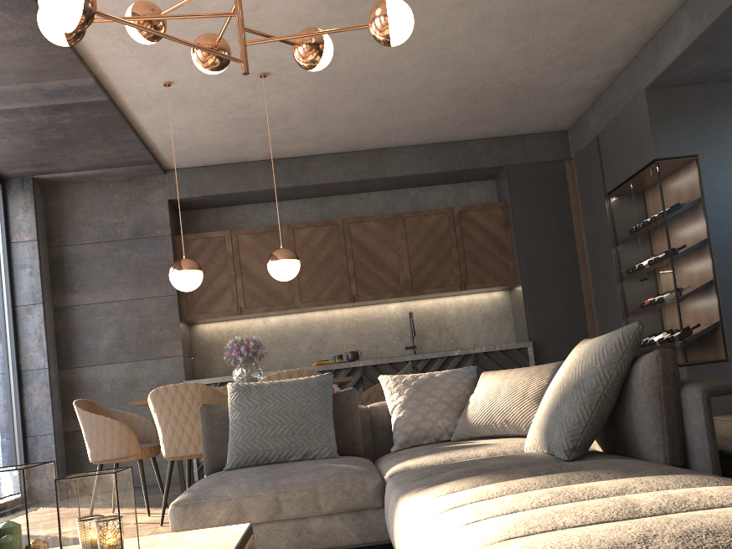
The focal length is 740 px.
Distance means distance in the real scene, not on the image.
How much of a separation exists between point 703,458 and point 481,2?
3.66m

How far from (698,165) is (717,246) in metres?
0.65

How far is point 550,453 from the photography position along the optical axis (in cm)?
240

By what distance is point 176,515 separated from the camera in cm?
277

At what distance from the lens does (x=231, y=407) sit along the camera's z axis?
3.49 m

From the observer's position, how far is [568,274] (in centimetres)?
742

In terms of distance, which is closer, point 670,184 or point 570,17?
point 570,17

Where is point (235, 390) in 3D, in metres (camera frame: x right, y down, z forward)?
(-0.63, 0.56, 3.56)

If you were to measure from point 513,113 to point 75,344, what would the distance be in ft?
15.4

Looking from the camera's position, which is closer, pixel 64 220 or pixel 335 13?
pixel 335 13

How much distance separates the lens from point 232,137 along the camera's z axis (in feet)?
22.3

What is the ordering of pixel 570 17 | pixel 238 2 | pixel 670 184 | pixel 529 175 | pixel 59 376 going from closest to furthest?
pixel 238 2 < pixel 570 17 < pixel 670 184 < pixel 59 376 < pixel 529 175

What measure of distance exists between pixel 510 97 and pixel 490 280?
6.06 ft

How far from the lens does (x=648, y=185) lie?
6027 millimetres

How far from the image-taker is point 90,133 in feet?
20.2

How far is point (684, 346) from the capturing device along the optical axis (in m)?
5.64

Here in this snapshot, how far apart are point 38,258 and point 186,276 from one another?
8.05 feet

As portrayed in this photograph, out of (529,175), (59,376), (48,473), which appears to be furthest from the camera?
(529,175)

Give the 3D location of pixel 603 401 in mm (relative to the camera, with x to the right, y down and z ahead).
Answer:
(745, 399, 2294)

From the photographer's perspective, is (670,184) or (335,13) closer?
(335,13)

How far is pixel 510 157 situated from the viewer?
25.0 feet

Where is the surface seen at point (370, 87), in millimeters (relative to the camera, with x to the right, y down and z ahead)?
(37, -1482, 6051)

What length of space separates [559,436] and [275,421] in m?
1.50
